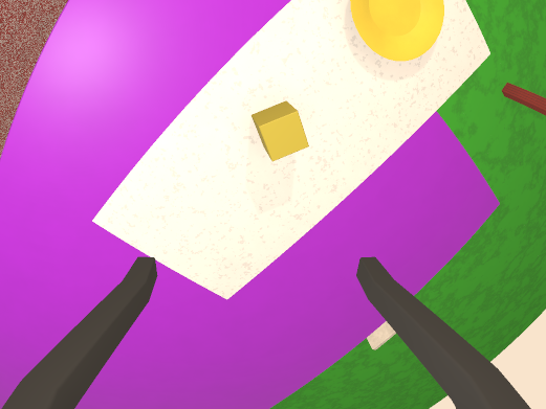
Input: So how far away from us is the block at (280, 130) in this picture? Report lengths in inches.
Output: From where the picture was taken, the block at (280, 130) is about 14.7 in away.
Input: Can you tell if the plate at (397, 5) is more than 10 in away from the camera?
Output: Yes.
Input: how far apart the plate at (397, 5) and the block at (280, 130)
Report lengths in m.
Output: The direct distance between the plate at (397, 5) and the block at (280, 130) works out to 0.232 m.
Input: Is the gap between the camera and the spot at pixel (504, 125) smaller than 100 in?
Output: Yes.
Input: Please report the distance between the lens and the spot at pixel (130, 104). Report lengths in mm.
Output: The range from the camera to the spot at pixel (130, 104) is 360 mm.
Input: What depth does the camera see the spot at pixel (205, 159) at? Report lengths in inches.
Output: In camera coordinates, the spot at pixel (205, 159) has a depth of 16.6 in.
